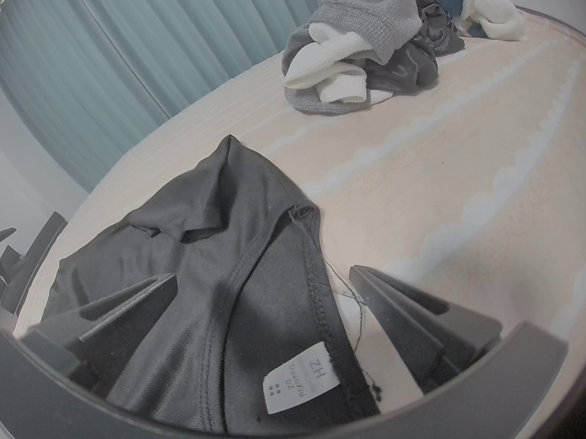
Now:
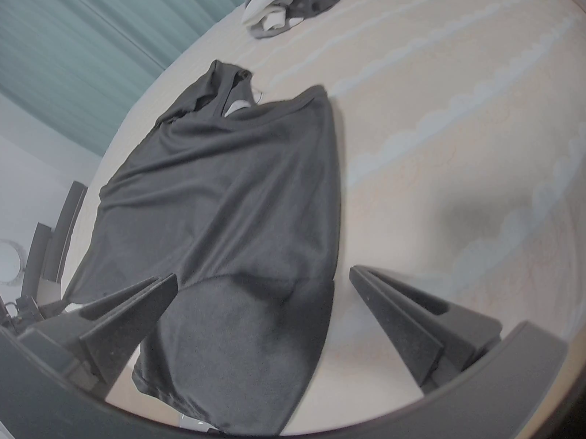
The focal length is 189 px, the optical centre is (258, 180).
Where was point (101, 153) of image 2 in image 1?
[89, 189]
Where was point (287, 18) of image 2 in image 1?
[368, 89]
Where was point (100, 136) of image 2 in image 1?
[91, 171]
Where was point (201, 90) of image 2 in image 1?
[198, 204]
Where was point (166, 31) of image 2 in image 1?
[178, 80]
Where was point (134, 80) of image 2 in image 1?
[137, 123]
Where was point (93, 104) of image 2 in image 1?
[91, 137]
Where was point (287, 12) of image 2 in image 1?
[368, 79]
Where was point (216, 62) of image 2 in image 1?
[232, 144]
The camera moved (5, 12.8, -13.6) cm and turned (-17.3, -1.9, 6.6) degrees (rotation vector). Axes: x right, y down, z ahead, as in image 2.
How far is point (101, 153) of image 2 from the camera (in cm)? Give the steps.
Same point in image 1: (89, 189)
Lens distortion: too large to triangulate
Estimated depth ≈ 210.2 cm
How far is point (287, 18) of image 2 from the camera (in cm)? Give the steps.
Same point in image 1: (368, 89)
Lens distortion: too large to triangulate
Estimated depth ≈ 25.8 cm
